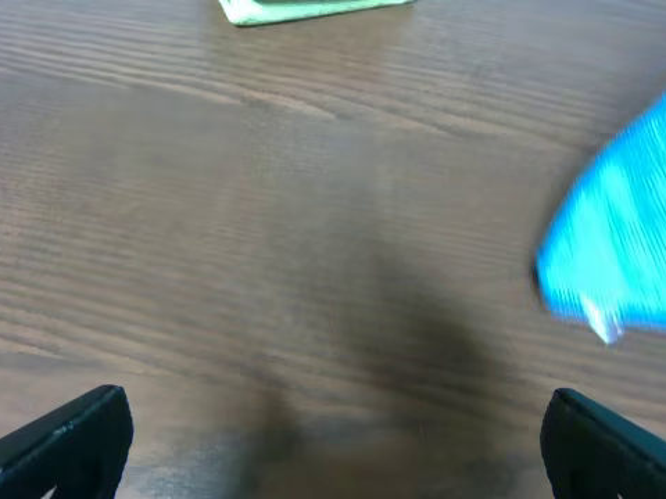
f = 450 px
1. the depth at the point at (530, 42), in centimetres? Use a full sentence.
Looking through the camera, the point at (530, 42) is about 35.9 cm away.
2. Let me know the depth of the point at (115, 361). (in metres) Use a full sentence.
Relative to the camera, the point at (115, 361) sits at a depth of 0.198 m.
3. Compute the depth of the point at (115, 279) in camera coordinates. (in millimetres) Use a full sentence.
The z-distance from the camera to the point at (115, 279) is 220 mm.
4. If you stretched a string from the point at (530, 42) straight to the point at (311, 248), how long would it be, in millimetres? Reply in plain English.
Straight-line distance, the point at (530, 42) to the point at (311, 248): 267 mm.
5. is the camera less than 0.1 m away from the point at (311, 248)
No
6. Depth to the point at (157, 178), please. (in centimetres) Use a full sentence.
Looking through the camera, the point at (157, 178) is about 25.8 cm away.
